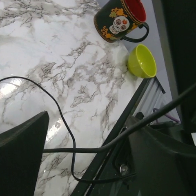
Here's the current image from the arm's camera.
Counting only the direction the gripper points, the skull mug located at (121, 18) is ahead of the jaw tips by 346 mm.
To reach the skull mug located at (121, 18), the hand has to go right.
